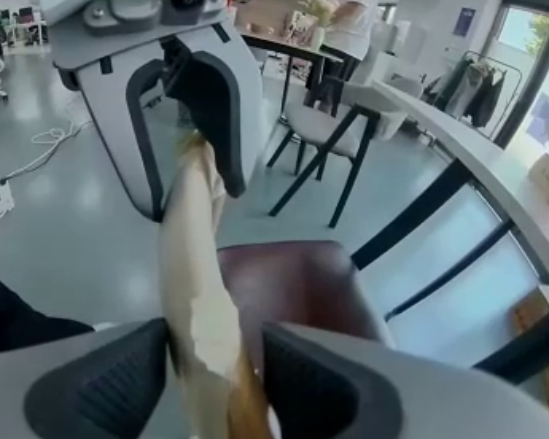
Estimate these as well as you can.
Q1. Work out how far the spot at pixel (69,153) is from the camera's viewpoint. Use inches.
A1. About 42.5 in.

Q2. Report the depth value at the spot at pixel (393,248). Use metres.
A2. That's 1.404 m.

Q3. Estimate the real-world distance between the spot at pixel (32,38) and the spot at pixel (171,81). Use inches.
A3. It's about 307.7 in.

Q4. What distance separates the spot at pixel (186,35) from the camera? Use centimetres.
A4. Close to 11.1 cm.

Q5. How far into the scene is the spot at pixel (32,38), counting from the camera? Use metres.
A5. 3.074 m.

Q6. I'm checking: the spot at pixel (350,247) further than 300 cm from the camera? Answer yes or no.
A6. No.

